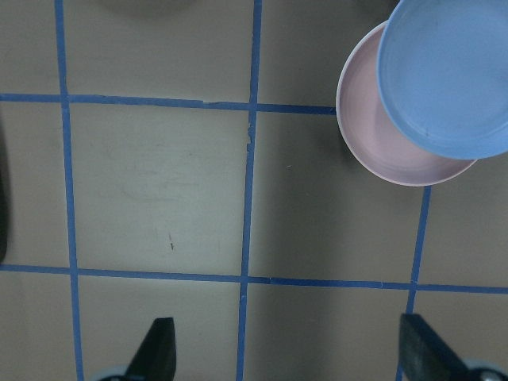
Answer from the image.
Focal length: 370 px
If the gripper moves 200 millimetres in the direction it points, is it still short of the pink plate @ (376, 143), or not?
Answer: Yes
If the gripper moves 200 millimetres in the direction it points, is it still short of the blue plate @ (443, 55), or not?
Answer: Yes
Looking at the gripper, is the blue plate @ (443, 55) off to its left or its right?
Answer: Right
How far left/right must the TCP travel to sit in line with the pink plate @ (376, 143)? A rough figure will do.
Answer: 6 inches right
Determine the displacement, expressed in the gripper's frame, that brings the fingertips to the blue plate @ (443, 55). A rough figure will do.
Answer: 8 inches right, 7 inches up, 11 inches forward
